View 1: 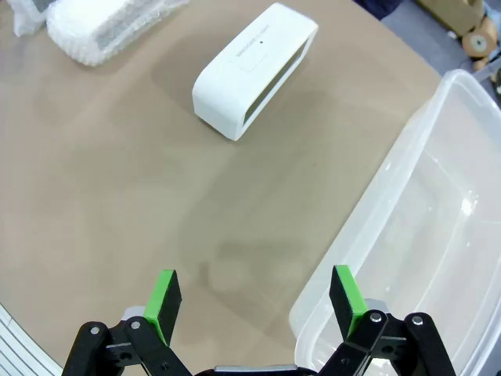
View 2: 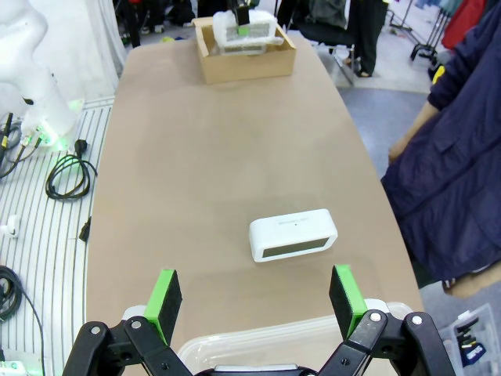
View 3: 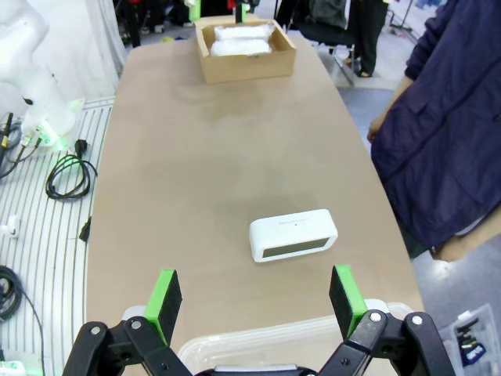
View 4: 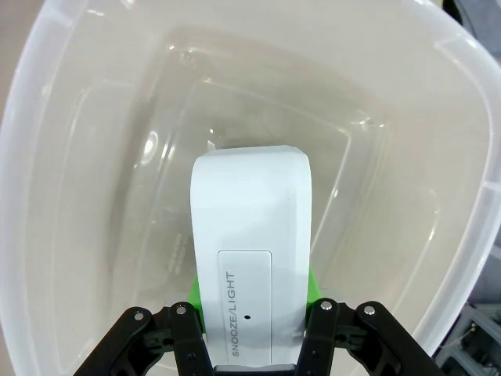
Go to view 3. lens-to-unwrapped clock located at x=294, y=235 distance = 0.423 m.
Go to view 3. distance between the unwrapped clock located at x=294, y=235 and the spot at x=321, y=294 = 0.120 m.
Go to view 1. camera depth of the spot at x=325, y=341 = 0.259 m.
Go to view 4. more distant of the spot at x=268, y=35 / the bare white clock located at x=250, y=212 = The spot at x=268, y=35.
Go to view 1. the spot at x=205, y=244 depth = 0.258 m.
